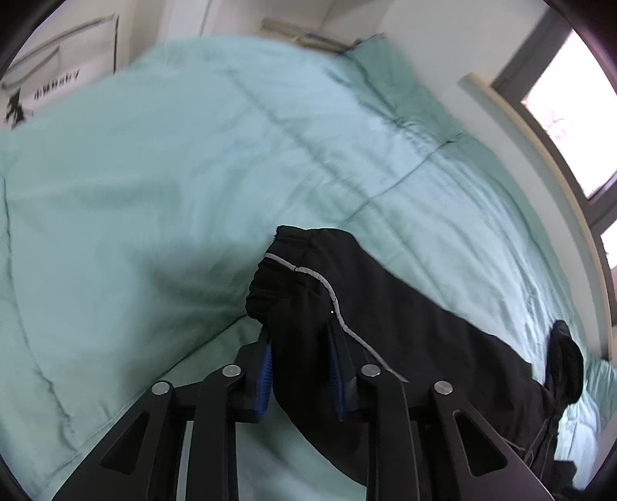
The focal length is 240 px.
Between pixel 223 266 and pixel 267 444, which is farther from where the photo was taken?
pixel 223 266

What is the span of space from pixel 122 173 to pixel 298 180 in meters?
0.138

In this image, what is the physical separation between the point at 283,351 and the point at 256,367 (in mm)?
28

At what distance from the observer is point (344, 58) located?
0.452 metres

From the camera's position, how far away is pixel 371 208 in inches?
8.32

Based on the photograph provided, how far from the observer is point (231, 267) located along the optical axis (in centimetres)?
13.7

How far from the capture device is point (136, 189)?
0.125m

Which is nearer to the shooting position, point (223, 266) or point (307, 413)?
point (307, 413)

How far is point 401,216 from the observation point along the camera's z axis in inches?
8.97

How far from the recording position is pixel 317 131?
0.233 meters

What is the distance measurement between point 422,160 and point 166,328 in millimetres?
433

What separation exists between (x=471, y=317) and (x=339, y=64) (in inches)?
22.72

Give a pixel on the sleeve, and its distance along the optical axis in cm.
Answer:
[282, 278], 12.6 cm

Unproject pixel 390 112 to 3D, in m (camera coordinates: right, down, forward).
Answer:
(0.192, -0.335, 0.436)

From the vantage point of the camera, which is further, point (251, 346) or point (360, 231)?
point (360, 231)

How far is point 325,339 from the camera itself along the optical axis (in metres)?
0.109

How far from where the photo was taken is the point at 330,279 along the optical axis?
0.132 meters

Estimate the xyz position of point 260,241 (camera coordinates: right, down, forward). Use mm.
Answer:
(-28, -13, 151)
